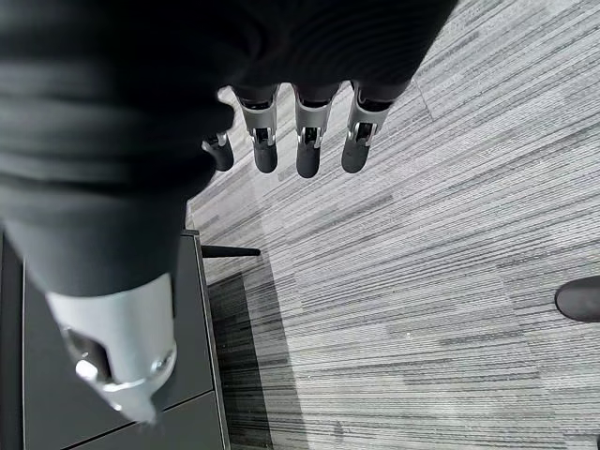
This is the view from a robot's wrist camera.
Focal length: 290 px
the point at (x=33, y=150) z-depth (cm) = 4.7
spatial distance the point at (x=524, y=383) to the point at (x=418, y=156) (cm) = 44.4
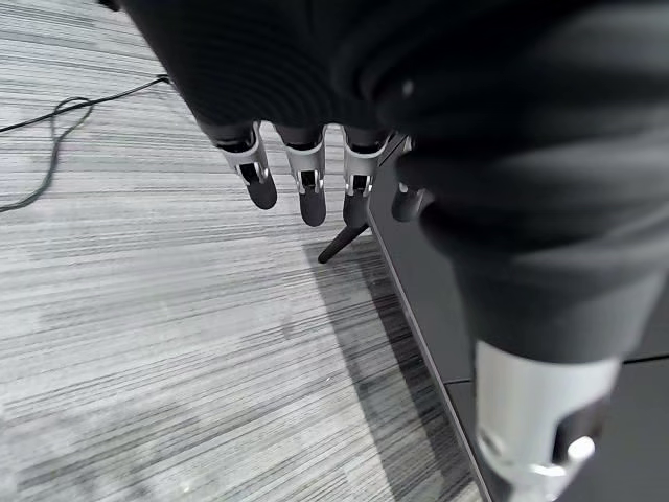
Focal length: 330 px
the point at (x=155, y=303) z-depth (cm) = 53.6
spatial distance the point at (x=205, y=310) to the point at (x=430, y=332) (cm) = 38.7
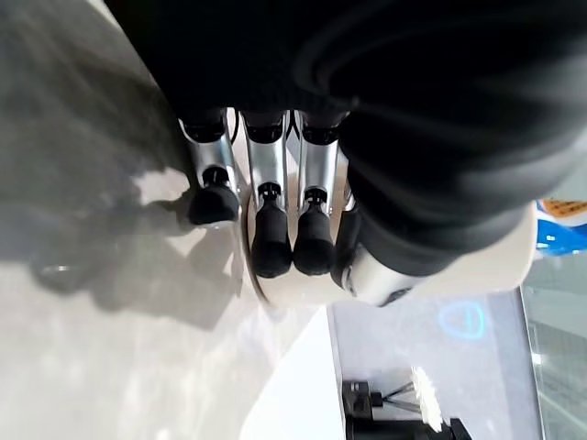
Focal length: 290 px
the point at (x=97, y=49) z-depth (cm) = 9.0
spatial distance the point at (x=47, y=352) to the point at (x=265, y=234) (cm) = 8.7
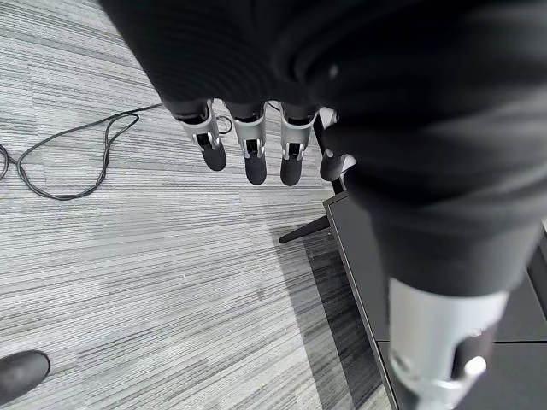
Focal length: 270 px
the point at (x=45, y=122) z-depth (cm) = 52.2
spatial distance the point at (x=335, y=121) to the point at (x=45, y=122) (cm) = 69.1
